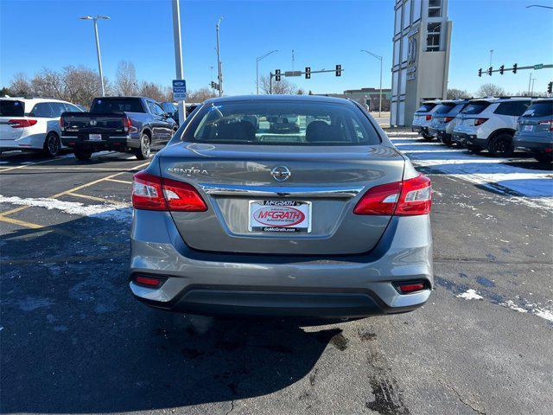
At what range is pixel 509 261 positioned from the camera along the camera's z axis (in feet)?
14.3

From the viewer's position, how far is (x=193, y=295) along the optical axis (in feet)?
7.36

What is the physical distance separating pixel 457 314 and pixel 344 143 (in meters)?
1.68

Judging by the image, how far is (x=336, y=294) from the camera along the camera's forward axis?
2.19 m

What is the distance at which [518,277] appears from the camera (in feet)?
12.9

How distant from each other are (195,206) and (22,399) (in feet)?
4.75

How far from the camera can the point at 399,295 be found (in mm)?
2264

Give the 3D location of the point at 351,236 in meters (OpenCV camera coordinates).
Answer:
(0.41, 0.16, 2.22)

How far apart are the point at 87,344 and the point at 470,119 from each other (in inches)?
523

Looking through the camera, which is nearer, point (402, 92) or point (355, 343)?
point (355, 343)

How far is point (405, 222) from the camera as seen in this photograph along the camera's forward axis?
2.29m

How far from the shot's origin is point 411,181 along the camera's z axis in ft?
7.58

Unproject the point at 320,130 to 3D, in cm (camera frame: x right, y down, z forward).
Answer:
(32, -56, 295)

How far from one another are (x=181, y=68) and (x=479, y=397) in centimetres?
1180

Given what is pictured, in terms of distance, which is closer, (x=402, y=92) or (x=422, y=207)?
(x=422, y=207)

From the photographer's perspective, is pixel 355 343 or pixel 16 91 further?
pixel 16 91

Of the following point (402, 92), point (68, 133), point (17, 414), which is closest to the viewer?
point (17, 414)

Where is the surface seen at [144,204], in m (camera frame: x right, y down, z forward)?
(-0.76, -0.02, 2.33)

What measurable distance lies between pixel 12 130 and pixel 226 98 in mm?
10193

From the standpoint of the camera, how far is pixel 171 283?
2.25m

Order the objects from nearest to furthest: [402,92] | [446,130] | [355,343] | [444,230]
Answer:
[355,343], [444,230], [446,130], [402,92]

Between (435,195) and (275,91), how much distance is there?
50.0m

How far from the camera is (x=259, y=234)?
2.22m
